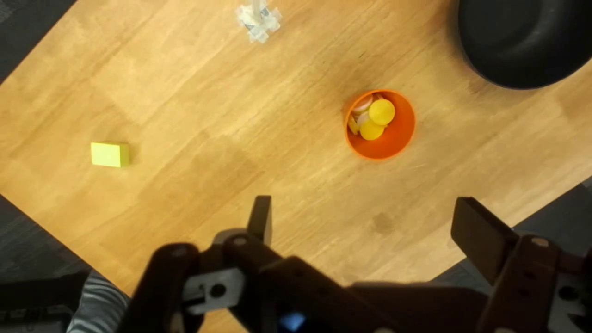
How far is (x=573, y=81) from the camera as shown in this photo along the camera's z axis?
0.432 meters

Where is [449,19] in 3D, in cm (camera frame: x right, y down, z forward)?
(18.2, -17.8, 40.6)

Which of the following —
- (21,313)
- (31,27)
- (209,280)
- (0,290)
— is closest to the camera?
(209,280)

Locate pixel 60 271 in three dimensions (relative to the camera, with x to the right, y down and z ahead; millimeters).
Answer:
(-936, 406, 1340)

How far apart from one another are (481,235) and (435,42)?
345 millimetres

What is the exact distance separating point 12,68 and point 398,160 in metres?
1.266

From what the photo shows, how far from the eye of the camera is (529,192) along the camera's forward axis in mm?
471

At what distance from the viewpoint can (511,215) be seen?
0.480m

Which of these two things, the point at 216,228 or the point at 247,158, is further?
the point at 216,228

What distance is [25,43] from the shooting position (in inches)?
42.18

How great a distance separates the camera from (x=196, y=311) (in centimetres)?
11.1

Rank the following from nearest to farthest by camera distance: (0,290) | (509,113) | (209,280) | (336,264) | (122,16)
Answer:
(209,280), (122,16), (509,113), (336,264), (0,290)

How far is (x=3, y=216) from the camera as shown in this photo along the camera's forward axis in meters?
1.251

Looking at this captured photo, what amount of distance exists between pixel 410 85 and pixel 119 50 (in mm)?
360

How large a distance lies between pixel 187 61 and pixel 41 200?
0.287 metres

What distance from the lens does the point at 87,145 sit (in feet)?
1.464

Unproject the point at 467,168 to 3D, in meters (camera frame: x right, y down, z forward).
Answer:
(0.234, 0.000, 0.467)

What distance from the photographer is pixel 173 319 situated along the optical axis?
0.270 feet

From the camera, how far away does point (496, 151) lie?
461 millimetres

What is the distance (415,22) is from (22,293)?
1.588m

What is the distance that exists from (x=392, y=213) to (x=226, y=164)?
24.4 cm

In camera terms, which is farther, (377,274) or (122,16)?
(377,274)

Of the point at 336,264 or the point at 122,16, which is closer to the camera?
the point at 122,16
